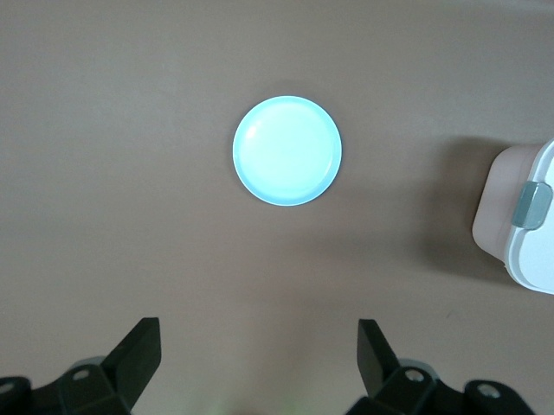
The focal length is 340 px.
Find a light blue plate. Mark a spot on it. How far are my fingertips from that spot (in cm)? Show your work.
Where the fingertips would meet: at (258, 337), depth ≈ 16.4 cm
Light blue plate: at (287, 150), depth ≈ 58.6 cm
Forward = object depth - fingertip depth = 58.6 - 16.4 = 42.2 cm
Right of the fingertips ≈ 2.4 cm
Down from the fingertips ≈ -16.7 cm
Distance = √(forward² + right² + down²) = √(42.2² + 2.4² + (-16.7)²) = 45.4 cm
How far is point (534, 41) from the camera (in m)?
0.56
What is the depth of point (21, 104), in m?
0.57
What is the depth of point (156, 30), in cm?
55.0
